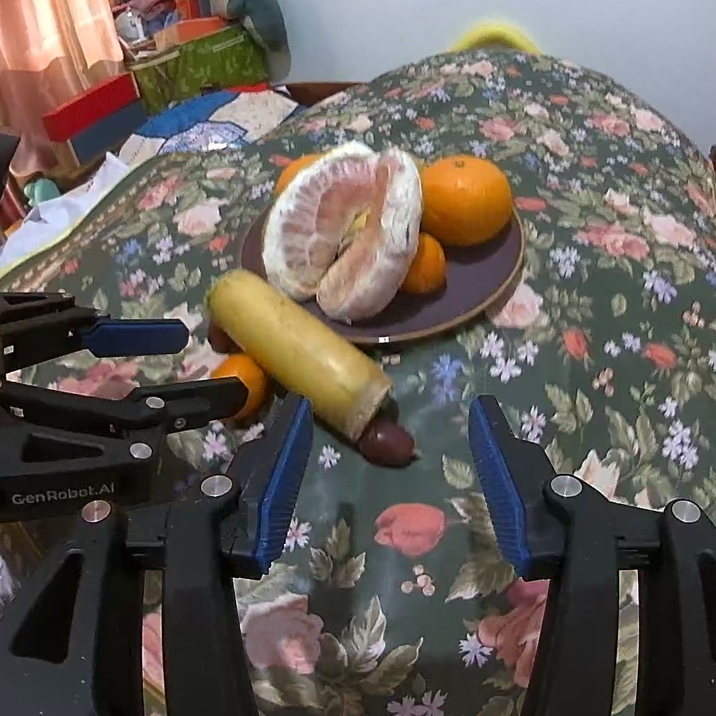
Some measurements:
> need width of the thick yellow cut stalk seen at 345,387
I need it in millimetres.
34 millimetres.
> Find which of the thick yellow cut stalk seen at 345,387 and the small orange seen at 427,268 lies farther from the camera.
The small orange.
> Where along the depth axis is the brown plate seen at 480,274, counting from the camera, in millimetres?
257 millimetres.
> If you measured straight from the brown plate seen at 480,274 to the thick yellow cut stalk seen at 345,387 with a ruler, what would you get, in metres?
0.125 metres.
